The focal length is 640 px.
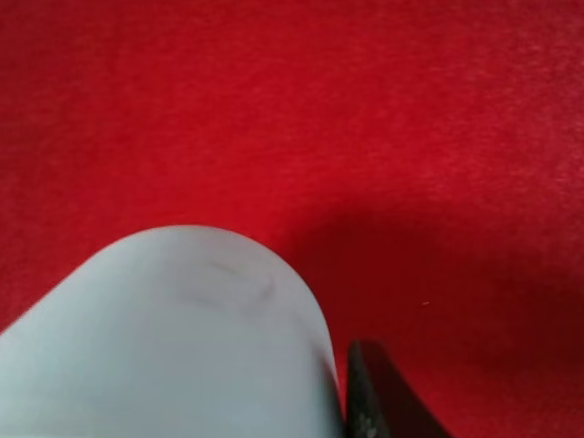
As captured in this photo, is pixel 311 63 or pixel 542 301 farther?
pixel 542 301

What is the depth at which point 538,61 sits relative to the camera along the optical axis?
0.221 meters

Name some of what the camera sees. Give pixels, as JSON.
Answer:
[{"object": "cup", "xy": [173, 364]}]

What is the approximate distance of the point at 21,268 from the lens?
233mm

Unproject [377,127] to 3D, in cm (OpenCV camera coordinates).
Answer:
(3.0, -3.2, 22.5)

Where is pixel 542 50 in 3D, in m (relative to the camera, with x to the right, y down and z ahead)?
(0.085, -0.058, 0.220)

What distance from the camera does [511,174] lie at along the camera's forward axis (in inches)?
9.03

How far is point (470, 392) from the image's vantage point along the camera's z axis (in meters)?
0.248

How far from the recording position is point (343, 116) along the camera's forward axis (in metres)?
0.223

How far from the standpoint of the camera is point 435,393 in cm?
24.8

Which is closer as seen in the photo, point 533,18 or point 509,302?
point 533,18

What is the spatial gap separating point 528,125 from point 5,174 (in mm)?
182

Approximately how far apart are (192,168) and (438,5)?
100 mm

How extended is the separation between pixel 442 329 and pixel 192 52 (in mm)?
135

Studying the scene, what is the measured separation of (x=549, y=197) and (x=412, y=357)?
0.077m

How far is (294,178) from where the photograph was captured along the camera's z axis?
22.8 cm

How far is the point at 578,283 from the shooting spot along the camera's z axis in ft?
0.785
